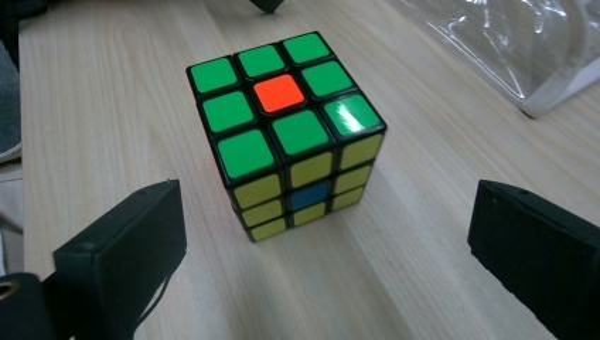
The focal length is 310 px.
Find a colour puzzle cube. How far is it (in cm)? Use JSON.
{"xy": [295, 123], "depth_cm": 10.2}
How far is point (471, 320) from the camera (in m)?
0.122
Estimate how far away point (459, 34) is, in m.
0.210
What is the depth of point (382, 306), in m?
0.125
